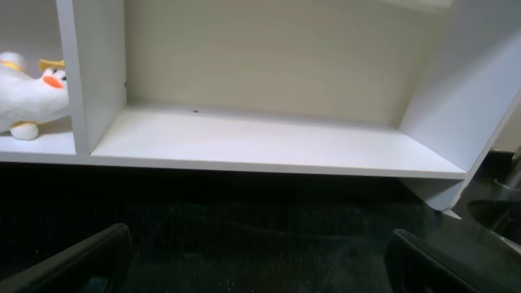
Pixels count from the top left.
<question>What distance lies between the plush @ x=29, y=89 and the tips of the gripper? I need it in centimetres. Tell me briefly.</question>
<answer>Distance from the claw tips to the plush @ x=29, y=89 is estimated at 32.7cm.</answer>
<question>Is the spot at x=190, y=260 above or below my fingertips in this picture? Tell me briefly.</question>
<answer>The spot at x=190, y=260 appears below the fingertips in the picture.</answer>
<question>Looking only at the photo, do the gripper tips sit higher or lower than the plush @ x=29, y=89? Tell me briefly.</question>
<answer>The gripper tips are lower in the photo.</answer>
